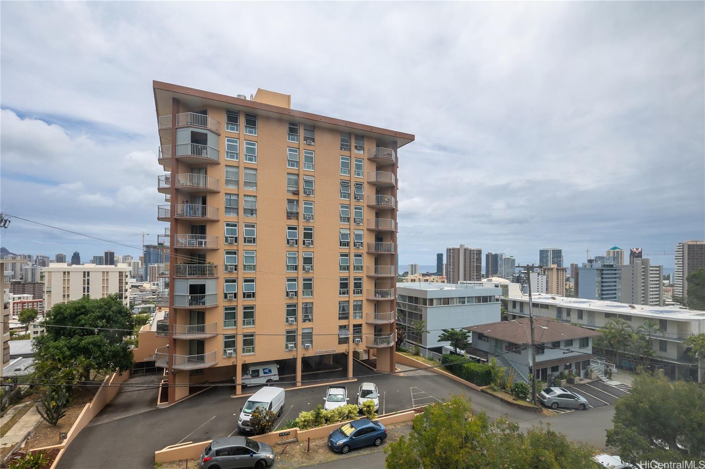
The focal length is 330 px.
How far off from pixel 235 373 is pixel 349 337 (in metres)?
9.81

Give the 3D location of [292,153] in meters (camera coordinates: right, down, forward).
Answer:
(-4.84, -6.58, 27.00)

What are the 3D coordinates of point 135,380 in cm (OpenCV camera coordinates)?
(-1835, 1236, 2812)

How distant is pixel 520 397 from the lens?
2466cm

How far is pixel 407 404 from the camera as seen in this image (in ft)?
75.9

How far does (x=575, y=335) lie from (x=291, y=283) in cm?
2620

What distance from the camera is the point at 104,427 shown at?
19.1m

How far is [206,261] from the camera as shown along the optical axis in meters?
24.2

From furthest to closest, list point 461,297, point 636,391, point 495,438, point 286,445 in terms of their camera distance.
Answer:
point 461,297 → point 286,445 → point 636,391 → point 495,438

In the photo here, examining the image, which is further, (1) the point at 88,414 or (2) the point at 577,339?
(2) the point at 577,339

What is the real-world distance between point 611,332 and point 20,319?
98.6 meters

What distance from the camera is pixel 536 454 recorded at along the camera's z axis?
909 cm

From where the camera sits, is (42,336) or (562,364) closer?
(42,336)

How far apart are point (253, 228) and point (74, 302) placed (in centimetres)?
1426

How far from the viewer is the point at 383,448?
1738cm

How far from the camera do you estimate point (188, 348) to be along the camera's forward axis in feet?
79.0

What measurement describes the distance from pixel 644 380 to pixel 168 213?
97.1ft

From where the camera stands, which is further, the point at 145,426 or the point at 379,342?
the point at 379,342

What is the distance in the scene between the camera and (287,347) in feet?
86.5

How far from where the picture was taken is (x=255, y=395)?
2036 centimetres

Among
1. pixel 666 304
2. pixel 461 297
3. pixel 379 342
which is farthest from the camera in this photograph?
pixel 666 304

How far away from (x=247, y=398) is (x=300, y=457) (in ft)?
29.5

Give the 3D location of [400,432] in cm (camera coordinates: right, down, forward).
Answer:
(280, 1148, 1933)
